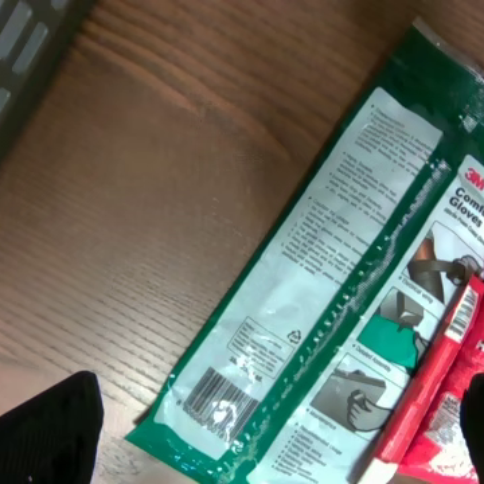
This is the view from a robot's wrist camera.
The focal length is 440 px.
Prompt: What lateral and vertical jog brings the TCP onto the line toward the white barcode at <219, 405>?
[1] right 0.034 m, up 0.128 m
[2] left 0.034 m, up 0.128 m
[3] right 0.034 m, down 0.128 m
[4] left 0.034 m, down 0.128 m
Response: [4] left 0.034 m, down 0.128 m

Prompt: how far forward along the approach axis is the white barcode at <219, 405> relative to the finger tips
[1] 0.245 m
[2] 0.119 m
[3] 0.058 m
[4] 0.504 m
Response: [2] 0.119 m

